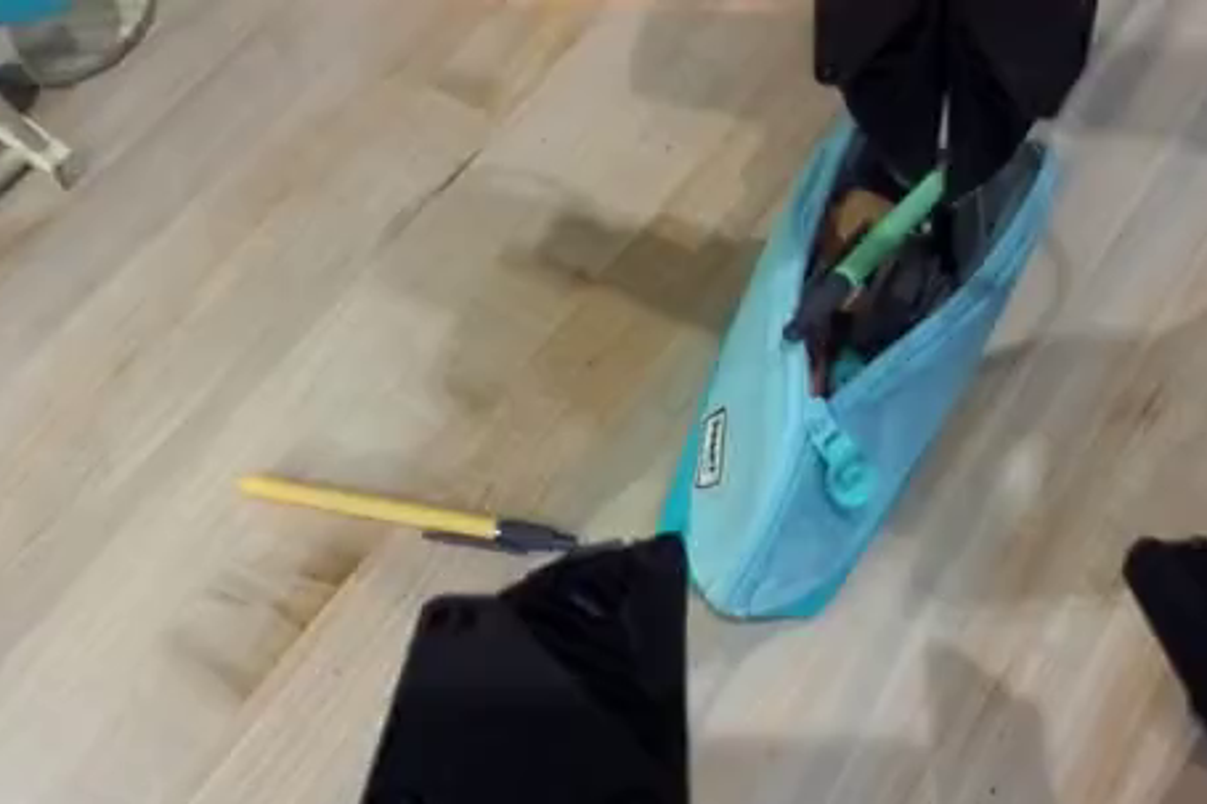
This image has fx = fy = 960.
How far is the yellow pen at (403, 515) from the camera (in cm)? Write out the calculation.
True size ≈ 14.5 cm
Edge pixels: (242, 487), (576, 547)
Size in pixels = √((576 - 242)² + (547 - 487)²) = 339 px
Depth = focal length × true size / size in pixels = 960 × 14.5 / 339 = 41.1 cm
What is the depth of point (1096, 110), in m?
0.496
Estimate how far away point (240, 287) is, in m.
0.447
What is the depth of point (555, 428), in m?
0.431
